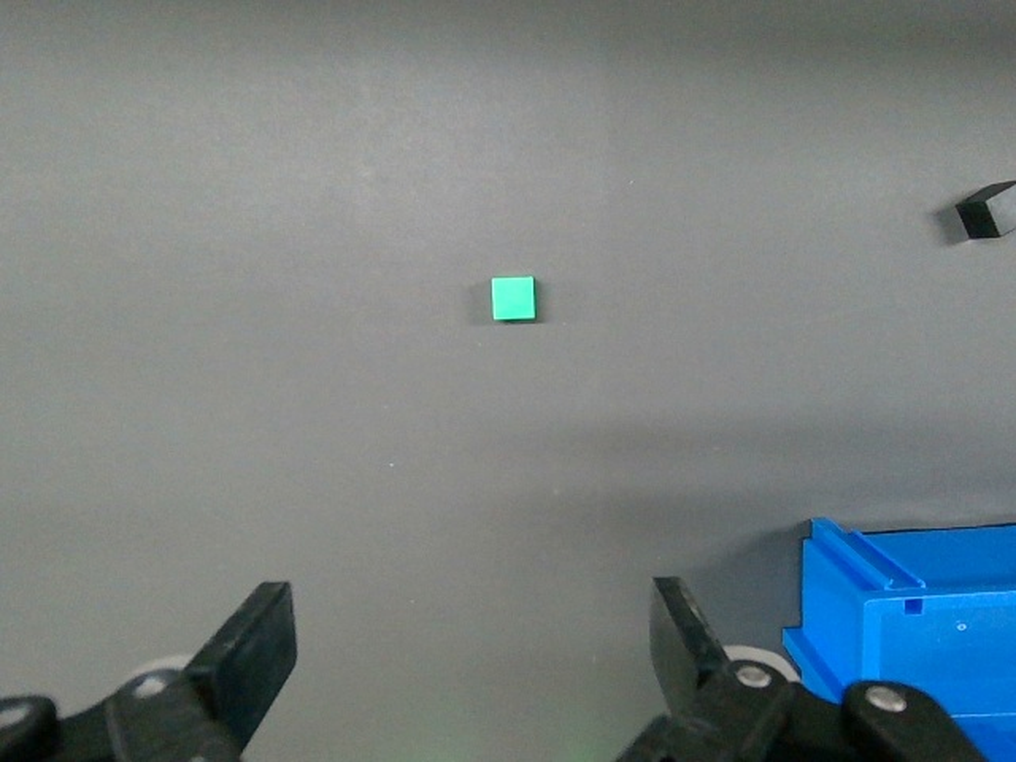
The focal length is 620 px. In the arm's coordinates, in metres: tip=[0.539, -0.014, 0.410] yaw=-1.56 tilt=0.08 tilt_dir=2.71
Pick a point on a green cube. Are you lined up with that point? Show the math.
Green cube: at (513, 294)
Spot straight below the gripper: (516, 385)
Error right in the image ~ -0.001 m
Error up in the image ~ 0.084 m
Image right, in the arm's axes = (cos(yaw), sin(yaw)) = (cos(-1.56), sin(-1.56)) = (0.011, -1.000)
Image up, in the arm's axes = (-sin(yaw), cos(yaw)) = (1.000, 0.011)
Move = error right * image right + error up * image up = -0.001 * (0.011, -1.000) + 0.084 * (1.000, 0.011) = (0.084, 0.002) m
Goal = tip + move = (0.539, -0.014) + (0.084, 0.002) = (0.623, -0.012) m
Length of the move = sqrt(0.084**2 + 0.002**2) = 0.084 m
Lined up (within 0.02 m)? 0.084 >= 0.02, so no
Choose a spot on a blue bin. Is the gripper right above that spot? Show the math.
Blue bin: at (908, 607)
Spot straight below the gripper: (516, 385)
Error right in the image ~ 0.283 m
Error up in the image ~ -0.141 m
Image right, in the arm's axes = (cos(yaw), sin(yaw)) = (cos(-1.56), sin(-1.56)) = (0.011, -1.000)
Image up, in the arm's axes = (-sin(yaw), cos(yaw)) = (1.000, 0.011)
Move = error right * image right + error up * image up = 0.283 * (0.011, -1.000) + (-0.141) * (1.000, 0.011) = (-0.138, -0.285) m
Goal = tip + move = (0.539, -0.014) + (-0.138, -0.285) = (0.401, -0.299) m
Length of the move = sqrt((-0.138)**2 + (-0.285)**2) = 0.317 m
Lined up (within 0.02 m)? 0.317 >= 0.02, so no
